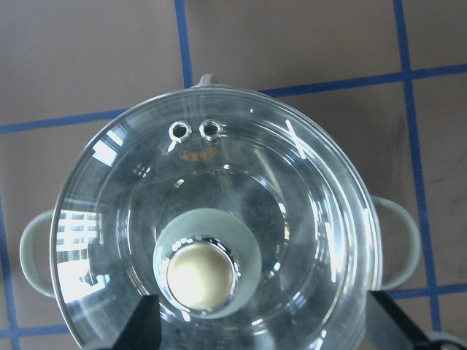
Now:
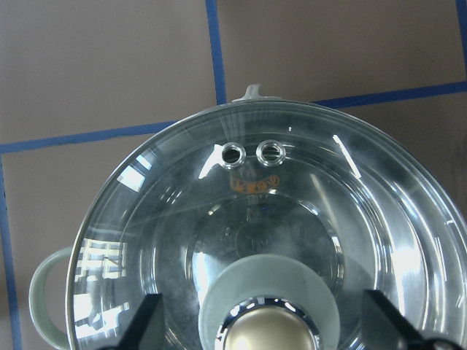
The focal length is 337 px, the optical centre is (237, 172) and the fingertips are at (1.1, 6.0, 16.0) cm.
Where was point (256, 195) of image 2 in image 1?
[214, 169]
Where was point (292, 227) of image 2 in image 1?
[246, 196]
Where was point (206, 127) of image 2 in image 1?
[162, 109]
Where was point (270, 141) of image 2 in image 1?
[210, 120]
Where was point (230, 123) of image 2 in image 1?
[181, 106]
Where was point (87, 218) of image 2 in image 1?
[63, 189]
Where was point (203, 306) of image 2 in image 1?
[156, 248]
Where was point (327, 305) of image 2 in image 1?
[251, 247]
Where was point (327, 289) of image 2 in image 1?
[253, 236]
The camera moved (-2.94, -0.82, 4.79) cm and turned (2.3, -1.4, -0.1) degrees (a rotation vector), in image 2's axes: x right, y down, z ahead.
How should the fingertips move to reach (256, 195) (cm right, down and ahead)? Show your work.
In image 1: (214, 169)
Lens distortion: small
With the camera's turn undone = (214, 169) rotated by (-2.3, 1.4, 0.1) degrees = (222, 182)
Parallax in x = 222 − 256 = -34 px
Pixels from centre = 222 − 237 = -15 px
Depth = (focal length × move right − pixels from centre × move ahead) / parallax = (337 × (-2.94) − (-15) × 4.79) / (-34) = (-990.78 − (-71.85)) / (-34) = -918.93 / (-34) = 27.0 cm
Right of the camera = (x − centre x) × depth / focal length = (256 − 237) × 27.0 / 337 = 1.5 cm
Down from the camera = (y − centre y) × depth / focal length = (195 − 172) × 27.0 / 337 = 1.8 cm
Offset = (right, down, depth) − fingertips = (1.5, 1.8, 27.0) − (1.1, 6.0, 16.0) = (0.4, -4.2, 11.0) cm
Between the fingers? no
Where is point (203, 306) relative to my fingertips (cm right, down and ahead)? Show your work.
In image 1: (156, 248)
Lens distortion: small
With the camera's turn undone = (156, 248) rotated by (-2.3, 1.4, 0.1) degrees = (164, 262)
Parallax in y = 262 − 306 = -44 px
Pixels from centre = 262 − 172 = 90 px
Depth = (focal length × move down − pixels from centre × move ahead) / parallax = (337 × (-0.82) − 90 × 4.79) / (-44) = (-276.34 − 431.1) / (-44) = -707.44 / (-44) = 16.1 cm
Right of the camera = (x − centre x) × depth / focal length = (203 − 237) × 16.1 / 337 = -1.6 cm
Down from the camera = (y − centre y) × depth / focal length = (306 − 172) × 16.1 / 337 = 6.4 cm
Offset = (right, down, depth) − fingertips = (-1.6, 6.4, 16.1) − (1.1, 6.0, 16.0) = (-2.7, 0.4, 0.1) cm
Between the fingers? maybe
